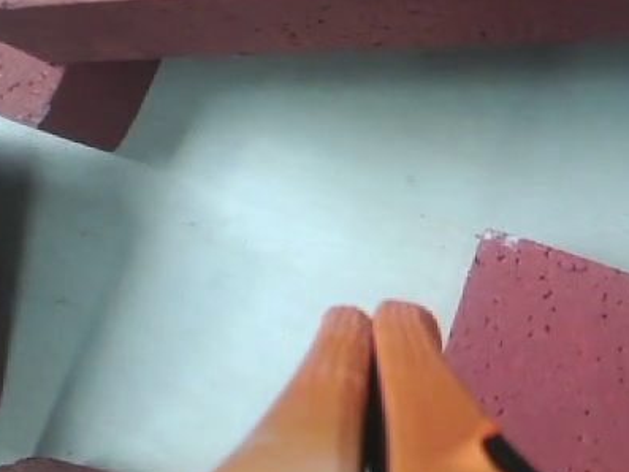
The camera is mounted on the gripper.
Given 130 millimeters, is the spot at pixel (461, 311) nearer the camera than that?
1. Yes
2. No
2

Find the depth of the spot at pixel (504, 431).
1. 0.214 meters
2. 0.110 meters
1

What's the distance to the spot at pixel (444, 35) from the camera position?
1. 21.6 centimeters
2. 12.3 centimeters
1

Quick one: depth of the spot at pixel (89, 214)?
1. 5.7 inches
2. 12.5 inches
2

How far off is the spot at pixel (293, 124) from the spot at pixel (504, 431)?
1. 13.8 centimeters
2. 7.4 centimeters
1

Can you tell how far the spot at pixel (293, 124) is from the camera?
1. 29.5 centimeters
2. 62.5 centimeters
1

